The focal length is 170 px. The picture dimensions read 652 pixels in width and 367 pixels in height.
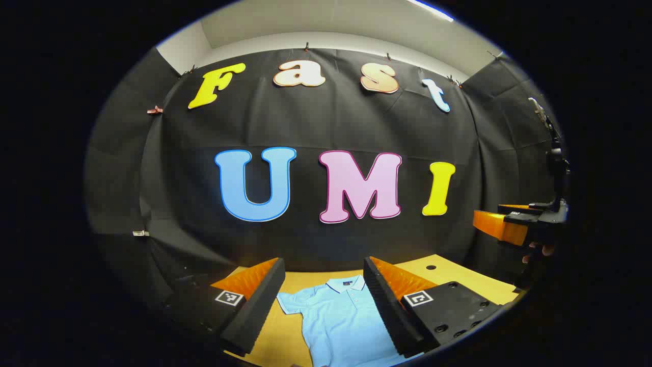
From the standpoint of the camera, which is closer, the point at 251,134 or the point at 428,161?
the point at 251,134

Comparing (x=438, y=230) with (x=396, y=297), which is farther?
(x=438, y=230)

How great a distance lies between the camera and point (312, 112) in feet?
2.023

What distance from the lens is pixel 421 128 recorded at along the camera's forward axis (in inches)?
26.54

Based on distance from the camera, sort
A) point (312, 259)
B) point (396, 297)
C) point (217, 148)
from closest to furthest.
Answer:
point (396, 297) → point (217, 148) → point (312, 259)

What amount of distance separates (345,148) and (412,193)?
388 mm

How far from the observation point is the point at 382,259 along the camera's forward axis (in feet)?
2.337

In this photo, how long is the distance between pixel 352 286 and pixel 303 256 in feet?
0.867

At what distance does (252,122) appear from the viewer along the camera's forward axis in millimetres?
572

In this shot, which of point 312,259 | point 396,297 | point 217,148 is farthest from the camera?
point 312,259

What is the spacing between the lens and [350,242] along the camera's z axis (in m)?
0.671

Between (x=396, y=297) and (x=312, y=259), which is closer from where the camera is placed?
(x=396, y=297)

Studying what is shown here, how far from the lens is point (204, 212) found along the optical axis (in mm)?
560

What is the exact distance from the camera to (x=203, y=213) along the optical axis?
1.836ft

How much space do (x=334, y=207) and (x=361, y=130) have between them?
376 mm

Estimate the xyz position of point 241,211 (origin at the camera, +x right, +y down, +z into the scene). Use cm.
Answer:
(-34.8, 11.0, 58.0)

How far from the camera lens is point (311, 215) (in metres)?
0.630

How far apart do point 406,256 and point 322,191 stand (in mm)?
585

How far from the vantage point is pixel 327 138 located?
0.629 m

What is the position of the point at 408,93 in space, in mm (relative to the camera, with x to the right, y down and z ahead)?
(418, -559, 658)

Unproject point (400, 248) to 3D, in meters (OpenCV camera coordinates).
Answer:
(0.351, 0.348, 0.712)

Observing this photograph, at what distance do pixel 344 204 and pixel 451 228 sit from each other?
68.3cm

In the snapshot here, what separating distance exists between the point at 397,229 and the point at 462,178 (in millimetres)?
531
